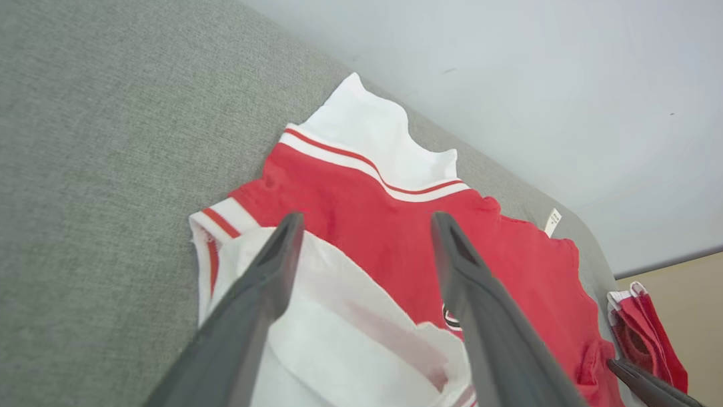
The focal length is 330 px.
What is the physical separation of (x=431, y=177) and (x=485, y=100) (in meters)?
0.304

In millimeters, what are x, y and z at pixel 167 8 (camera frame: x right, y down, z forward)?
(-113, -113, 180)

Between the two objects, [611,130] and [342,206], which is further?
[611,130]

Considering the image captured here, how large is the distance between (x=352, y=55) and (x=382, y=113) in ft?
0.704

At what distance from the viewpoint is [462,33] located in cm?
40.1

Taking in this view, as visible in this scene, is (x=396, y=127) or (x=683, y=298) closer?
(x=396, y=127)

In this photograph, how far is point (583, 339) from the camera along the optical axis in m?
0.316

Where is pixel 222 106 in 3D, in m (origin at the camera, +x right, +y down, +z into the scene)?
(-0.074, -0.052, 0.170)

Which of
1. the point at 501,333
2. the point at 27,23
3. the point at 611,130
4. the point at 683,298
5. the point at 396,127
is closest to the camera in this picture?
the point at 501,333

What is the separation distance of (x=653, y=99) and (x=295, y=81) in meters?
0.585

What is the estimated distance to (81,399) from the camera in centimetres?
9.6

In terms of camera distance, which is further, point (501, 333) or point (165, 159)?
point (165, 159)

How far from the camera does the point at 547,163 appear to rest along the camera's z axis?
2.069 feet

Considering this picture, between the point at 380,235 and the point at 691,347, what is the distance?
4.178 ft

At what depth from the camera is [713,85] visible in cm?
46.7

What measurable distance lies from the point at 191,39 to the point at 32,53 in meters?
0.075

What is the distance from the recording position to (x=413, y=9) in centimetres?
37.3

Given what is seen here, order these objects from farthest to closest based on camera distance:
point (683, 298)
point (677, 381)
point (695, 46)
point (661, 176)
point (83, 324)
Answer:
point (683, 298) > point (661, 176) > point (695, 46) > point (677, 381) > point (83, 324)

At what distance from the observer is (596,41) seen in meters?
0.409

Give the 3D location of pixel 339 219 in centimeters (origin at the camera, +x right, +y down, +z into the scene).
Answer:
(-1.2, 0.8, 17.6)

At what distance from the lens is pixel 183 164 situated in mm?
144

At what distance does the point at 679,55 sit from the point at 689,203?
54.1 cm

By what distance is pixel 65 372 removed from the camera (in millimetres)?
96
